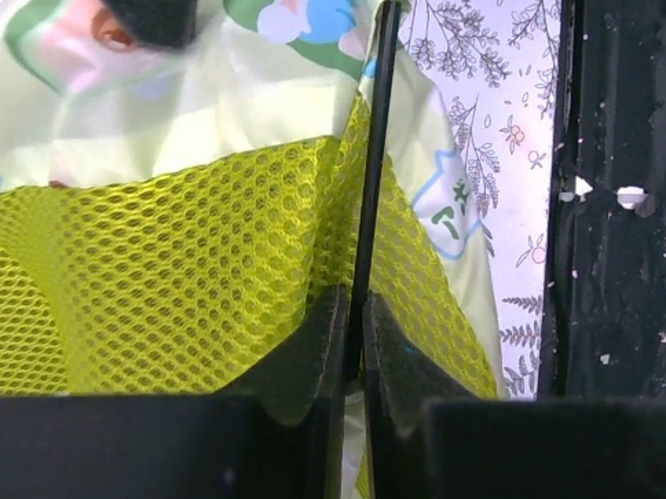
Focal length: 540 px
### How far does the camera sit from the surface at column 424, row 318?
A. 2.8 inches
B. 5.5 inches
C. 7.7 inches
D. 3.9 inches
B

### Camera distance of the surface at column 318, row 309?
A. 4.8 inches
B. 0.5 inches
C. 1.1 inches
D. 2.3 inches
A

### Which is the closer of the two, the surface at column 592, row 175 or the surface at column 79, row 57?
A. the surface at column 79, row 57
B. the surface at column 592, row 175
A

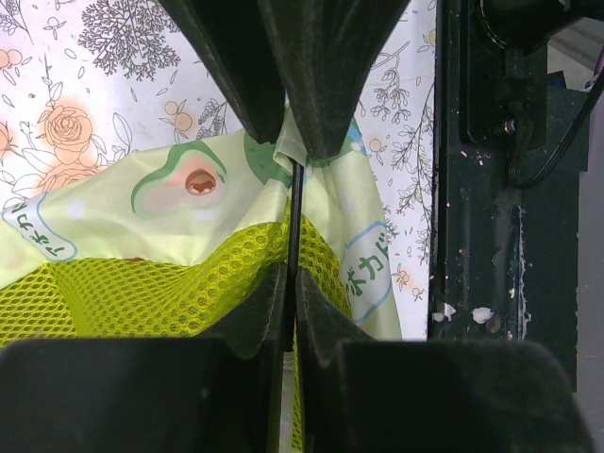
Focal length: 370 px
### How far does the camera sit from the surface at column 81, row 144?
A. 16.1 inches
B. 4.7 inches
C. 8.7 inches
C

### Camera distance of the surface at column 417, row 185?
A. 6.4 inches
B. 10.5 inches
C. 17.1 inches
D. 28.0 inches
B

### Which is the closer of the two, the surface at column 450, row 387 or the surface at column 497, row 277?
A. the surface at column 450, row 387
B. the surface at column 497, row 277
A

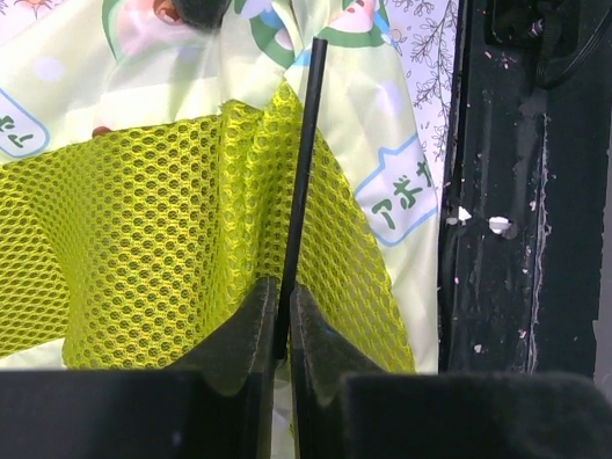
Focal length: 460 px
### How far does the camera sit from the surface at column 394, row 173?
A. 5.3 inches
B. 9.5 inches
A

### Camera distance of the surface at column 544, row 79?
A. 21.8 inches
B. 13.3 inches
B

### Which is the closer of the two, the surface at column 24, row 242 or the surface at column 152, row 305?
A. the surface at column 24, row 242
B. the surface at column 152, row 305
B

